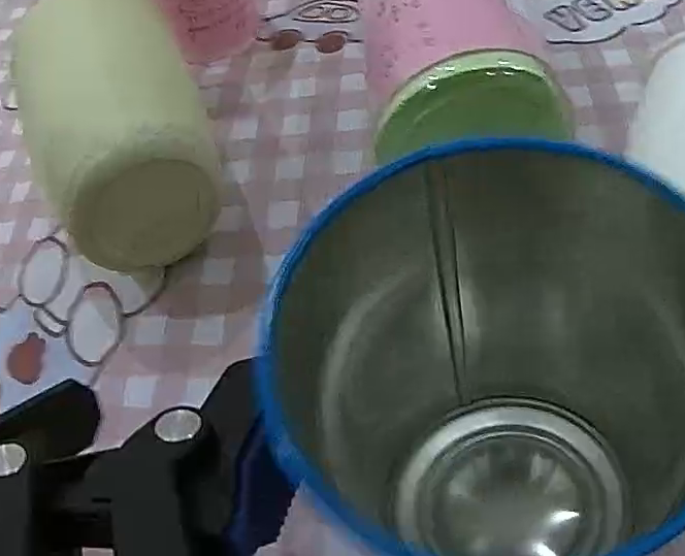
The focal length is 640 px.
How far off is pixel (243,76) from whoever took this picture?
A: 18 in B: 12 in C: 27 in D: 41 in
Answer: B
How far would I have to move to get from pixel (243,76) to pixel (174,131) in a straight line?
A: 4 in B: 7 in
Answer: A
At what distance from the camera does pixel (165,152) appear?
A: 2 in B: 8 in C: 3 in D: 5 in
Answer: B
